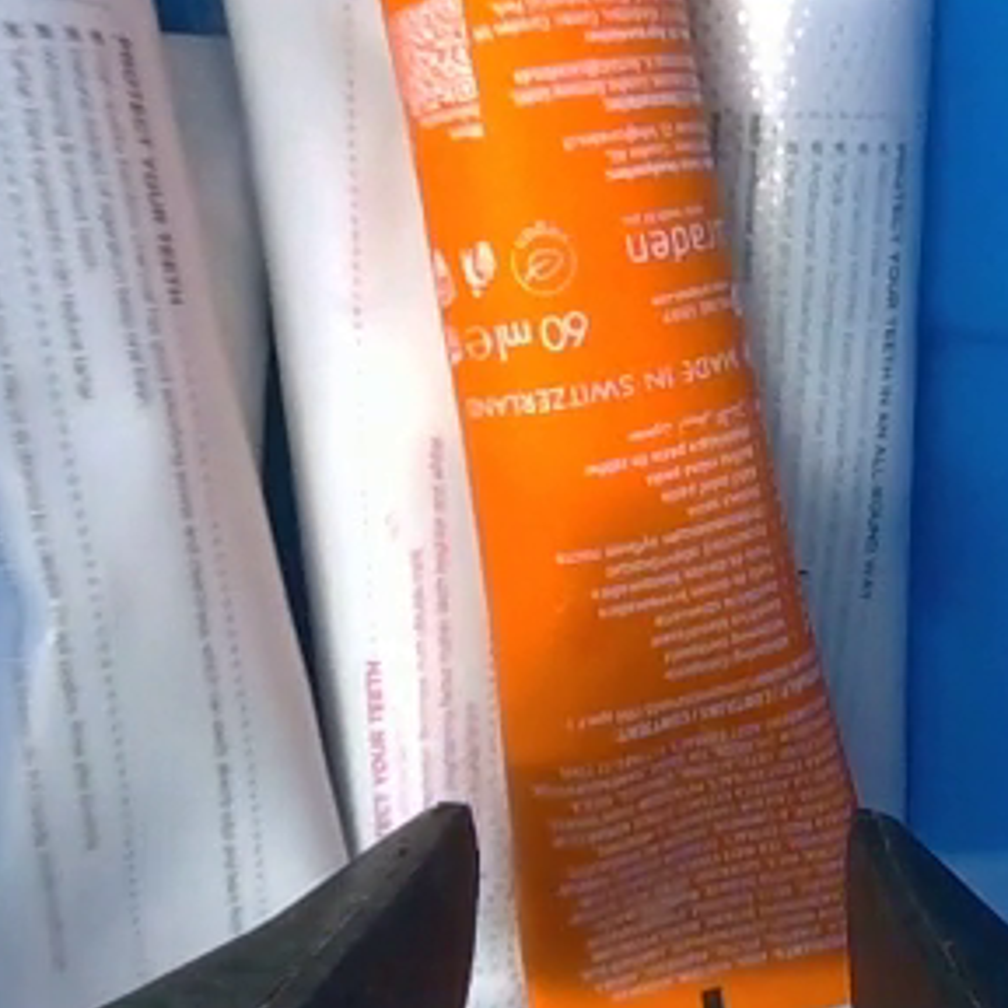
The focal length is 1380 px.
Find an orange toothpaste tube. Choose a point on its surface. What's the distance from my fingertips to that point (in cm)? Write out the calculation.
Where the fingertips would meet: at (651, 846), depth ≈ 14.9 cm
Orange toothpaste tube: at (670, 736), depth ≈ 15.1 cm
Ahead = object depth − fingertip depth = 15.1 − 14.9 = 0.2 cm
Right of the fingertips ≈ 0.2 cm
Down from the fingertips ≈ -1.2 cm
Straight-line distance = √(ahead² + right² + down²) = √(0.2² + 0.2² + (-1.2)²) = 1.2 cm
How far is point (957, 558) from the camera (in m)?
0.170
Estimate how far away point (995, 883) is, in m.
0.171
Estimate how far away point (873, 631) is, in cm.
17.3
